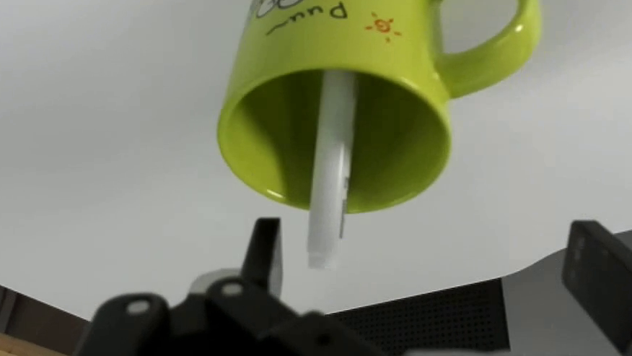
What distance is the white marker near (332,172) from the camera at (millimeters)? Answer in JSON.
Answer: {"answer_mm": 196}
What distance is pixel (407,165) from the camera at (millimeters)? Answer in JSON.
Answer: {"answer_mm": 216}
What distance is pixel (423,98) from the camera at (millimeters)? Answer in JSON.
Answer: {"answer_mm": 173}
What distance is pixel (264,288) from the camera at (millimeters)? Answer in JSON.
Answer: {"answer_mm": 124}
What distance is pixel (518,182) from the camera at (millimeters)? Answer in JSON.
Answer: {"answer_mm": 361}
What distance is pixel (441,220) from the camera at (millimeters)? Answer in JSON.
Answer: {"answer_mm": 407}
